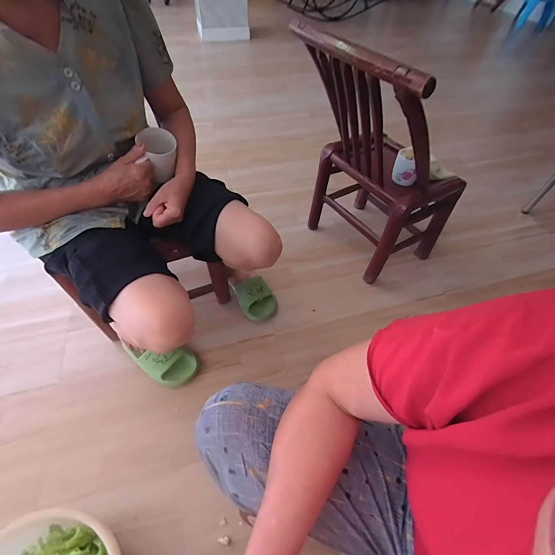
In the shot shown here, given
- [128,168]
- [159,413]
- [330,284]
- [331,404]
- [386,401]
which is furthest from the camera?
[330,284]

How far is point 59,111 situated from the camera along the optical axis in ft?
1.61

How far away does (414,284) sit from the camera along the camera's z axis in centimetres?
103.4

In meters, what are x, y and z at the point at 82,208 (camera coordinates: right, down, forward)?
(-0.369, -0.130, 0.572)

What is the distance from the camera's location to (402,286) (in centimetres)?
103.4

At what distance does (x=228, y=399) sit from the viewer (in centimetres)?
39.7

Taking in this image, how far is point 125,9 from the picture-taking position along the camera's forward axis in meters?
0.51

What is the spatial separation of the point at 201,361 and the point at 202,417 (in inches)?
18.04

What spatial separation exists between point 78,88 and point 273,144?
124.6cm

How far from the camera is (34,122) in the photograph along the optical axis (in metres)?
0.48

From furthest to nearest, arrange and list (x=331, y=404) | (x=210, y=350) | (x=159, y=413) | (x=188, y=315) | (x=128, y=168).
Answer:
(x=210, y=350) > (x=159, y=413) > (x=128, y=168) > (x=188, y=315) > (x=331, y=404)

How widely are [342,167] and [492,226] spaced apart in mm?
712

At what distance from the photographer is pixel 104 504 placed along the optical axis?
65.1 cm

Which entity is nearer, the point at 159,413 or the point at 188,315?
the point at 188,315

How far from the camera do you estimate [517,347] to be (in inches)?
7.36

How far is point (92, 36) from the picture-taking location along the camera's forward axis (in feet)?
1.59

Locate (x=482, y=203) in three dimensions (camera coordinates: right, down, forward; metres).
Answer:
(0.867, -0.313, 1.273)

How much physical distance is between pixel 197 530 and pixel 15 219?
704 millimetres

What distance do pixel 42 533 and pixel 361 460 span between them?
0.65 m

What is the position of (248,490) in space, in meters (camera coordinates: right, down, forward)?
(-0.036, 0.262, 0.371)

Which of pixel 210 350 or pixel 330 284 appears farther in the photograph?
pixel 330 284

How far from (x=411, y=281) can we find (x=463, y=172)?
1.03 meters

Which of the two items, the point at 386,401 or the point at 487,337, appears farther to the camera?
the point at 386,401
